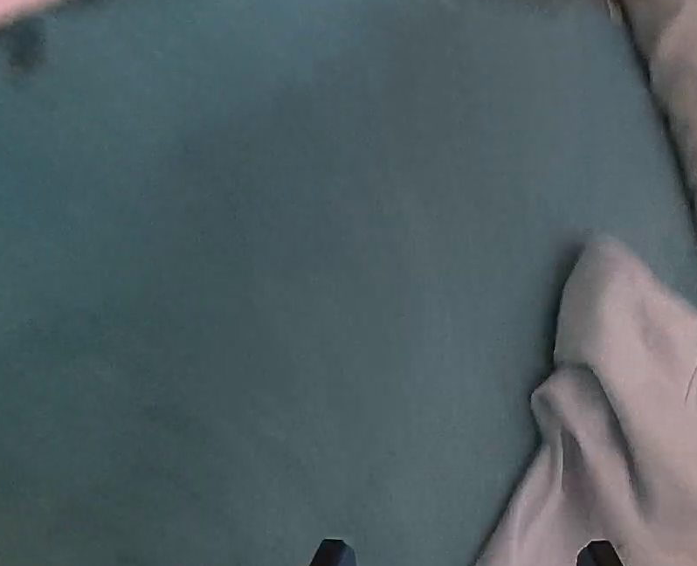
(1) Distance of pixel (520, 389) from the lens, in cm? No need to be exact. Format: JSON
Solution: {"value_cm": 24}
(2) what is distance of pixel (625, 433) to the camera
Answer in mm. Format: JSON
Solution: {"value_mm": 245}
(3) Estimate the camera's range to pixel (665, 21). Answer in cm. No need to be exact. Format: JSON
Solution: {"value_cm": 33}
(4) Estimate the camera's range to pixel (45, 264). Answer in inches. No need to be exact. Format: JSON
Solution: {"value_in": 6}
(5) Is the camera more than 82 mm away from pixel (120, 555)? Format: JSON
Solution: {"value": true}
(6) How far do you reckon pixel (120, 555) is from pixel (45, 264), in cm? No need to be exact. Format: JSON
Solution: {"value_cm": 9}
